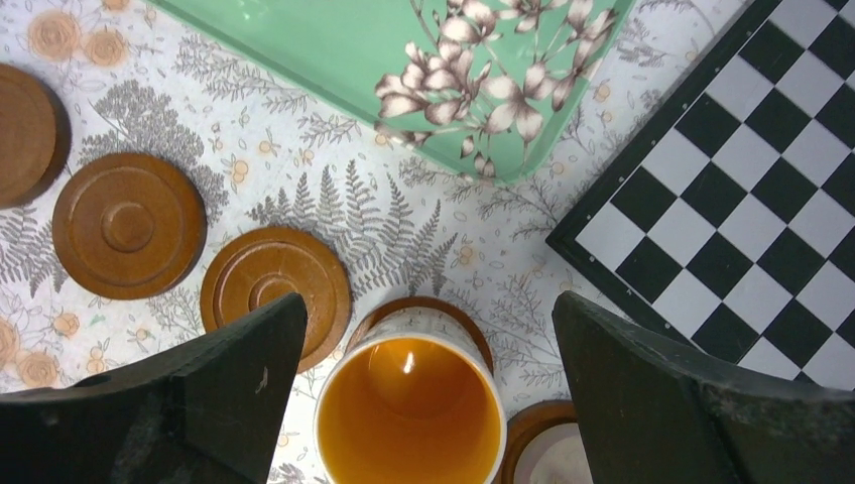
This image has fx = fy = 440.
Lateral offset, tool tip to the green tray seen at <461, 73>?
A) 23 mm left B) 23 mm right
B
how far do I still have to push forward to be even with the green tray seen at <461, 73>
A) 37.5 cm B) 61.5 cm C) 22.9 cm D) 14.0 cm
C
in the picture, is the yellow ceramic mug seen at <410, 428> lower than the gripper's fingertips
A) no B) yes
B
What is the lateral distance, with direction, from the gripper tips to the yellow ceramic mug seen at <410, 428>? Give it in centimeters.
1.4 cm left
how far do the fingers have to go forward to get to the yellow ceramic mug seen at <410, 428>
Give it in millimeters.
16 mm
